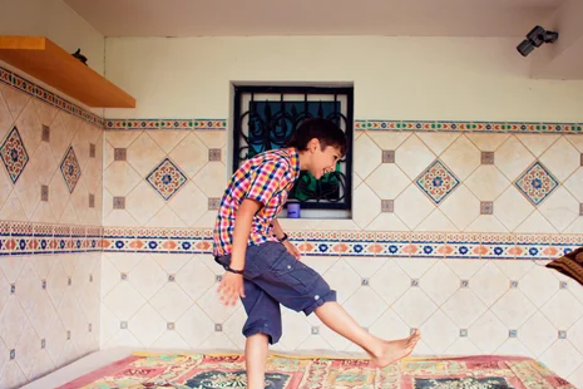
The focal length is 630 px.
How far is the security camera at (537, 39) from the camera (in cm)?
316.4
